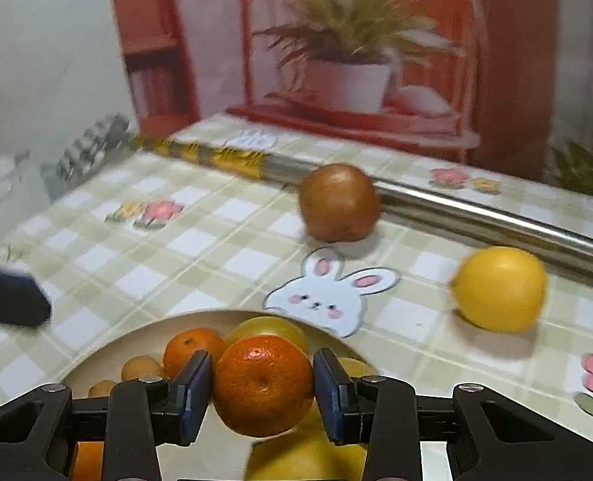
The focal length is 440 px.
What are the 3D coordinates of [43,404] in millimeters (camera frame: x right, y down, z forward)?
(-54, 35, 79)

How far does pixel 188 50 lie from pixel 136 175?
1.326 ft

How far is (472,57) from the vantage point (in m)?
0.579

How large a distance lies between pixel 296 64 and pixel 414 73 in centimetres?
20.5

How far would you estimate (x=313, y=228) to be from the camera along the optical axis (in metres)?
0.351

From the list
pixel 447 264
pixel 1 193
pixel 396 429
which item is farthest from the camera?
pixel 1 193

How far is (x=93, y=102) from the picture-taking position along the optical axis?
50.07 inches

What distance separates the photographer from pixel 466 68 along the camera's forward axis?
1.943ft

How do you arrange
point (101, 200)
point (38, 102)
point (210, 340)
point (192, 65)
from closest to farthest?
point (210, 340) → point (101, 200) → point (192, 65) → point (38, 102)

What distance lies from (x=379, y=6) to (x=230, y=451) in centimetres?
62.6

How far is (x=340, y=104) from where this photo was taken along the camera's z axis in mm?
725

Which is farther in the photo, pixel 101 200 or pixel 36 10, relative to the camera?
pixel 36 10

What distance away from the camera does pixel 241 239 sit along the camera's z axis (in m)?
0.383

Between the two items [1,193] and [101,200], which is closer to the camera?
[101,200]

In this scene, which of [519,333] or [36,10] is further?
[36,10]

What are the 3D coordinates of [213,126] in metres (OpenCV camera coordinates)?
(-0.123, -0.173, 0.649)

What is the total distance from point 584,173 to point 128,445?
2.320 ft

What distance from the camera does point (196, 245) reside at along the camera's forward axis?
0.378 metres

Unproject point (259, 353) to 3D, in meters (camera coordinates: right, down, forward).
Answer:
(-0.011, 0.035, 0.135)

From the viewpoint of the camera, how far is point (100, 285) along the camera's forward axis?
1.114ft

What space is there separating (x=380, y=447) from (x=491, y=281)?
0.209m

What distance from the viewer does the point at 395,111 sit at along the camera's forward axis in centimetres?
68.6

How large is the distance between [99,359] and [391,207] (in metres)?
0.268
